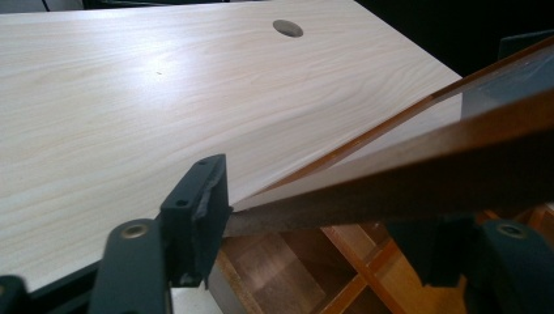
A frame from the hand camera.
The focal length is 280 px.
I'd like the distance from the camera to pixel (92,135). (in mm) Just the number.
229
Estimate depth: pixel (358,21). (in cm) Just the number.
52.8
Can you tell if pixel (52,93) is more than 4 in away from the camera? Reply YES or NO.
YES.
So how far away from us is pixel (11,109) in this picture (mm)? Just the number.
224
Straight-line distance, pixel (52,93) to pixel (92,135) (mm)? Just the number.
60
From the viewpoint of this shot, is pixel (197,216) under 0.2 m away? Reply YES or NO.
YES.
